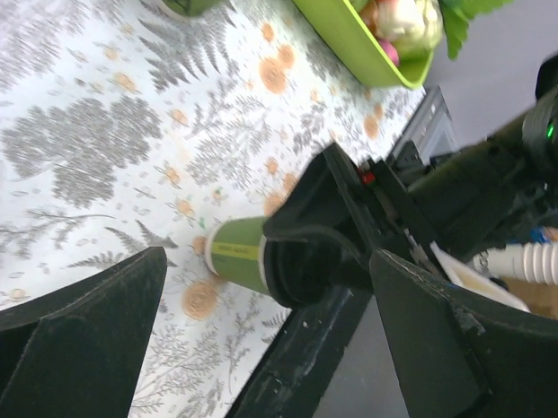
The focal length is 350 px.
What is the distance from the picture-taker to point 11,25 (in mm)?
269

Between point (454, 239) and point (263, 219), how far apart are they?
0.553ft

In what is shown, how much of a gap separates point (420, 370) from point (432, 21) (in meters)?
0.561

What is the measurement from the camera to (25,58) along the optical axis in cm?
27.5

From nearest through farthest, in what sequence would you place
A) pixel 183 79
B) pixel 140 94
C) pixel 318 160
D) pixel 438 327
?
pixel 438 327 → pixel 318 160 → pixel 140 94 → pixel 183 79

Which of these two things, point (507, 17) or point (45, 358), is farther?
point (507, 17)

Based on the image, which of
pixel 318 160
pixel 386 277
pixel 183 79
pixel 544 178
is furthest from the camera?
pixel 183 79

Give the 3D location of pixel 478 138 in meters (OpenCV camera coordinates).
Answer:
(0.460, -0.162, 0.818)

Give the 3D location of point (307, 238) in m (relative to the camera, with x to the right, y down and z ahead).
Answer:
(0.018, 0.019, 0.228)

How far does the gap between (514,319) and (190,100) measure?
35.8 centimetres

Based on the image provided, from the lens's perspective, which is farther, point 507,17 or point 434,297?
point 507,17

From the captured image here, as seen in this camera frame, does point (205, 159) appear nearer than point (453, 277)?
No

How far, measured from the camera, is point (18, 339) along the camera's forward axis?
6.2 cm

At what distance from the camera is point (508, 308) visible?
0.285 ft

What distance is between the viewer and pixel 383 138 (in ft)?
2.051

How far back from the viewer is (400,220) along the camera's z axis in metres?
0.210

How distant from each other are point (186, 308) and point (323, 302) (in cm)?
21.6

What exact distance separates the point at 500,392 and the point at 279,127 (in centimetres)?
41.6

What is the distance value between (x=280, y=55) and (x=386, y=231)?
1.124 feet

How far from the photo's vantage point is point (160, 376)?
13.07 inches

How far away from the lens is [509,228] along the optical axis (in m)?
0.196

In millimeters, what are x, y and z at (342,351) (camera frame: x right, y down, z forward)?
(94, 210, 517)

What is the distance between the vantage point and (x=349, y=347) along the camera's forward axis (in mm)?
530
